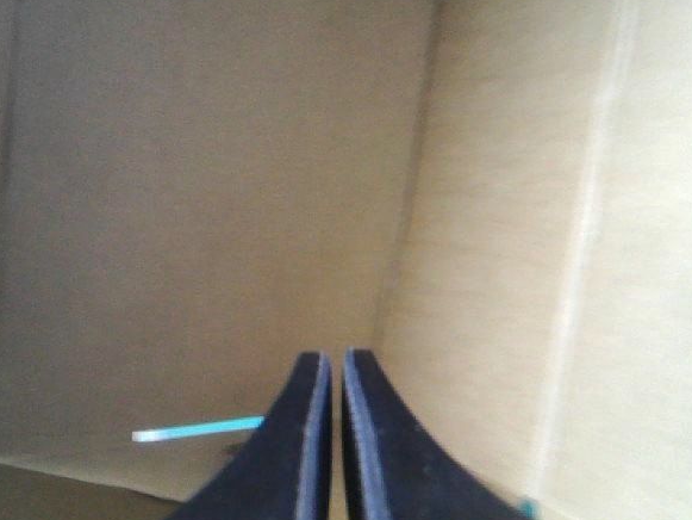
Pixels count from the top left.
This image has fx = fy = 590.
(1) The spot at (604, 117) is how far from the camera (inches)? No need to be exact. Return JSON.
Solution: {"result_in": 9}
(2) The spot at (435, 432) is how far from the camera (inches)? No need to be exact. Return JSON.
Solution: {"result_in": 14}
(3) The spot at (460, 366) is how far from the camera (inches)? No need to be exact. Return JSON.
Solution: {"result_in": 13}
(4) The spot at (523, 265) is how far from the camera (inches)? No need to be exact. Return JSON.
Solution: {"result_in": 11}
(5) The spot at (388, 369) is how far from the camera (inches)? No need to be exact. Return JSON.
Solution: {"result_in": 15}
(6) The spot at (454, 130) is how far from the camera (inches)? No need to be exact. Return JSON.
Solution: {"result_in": 12}
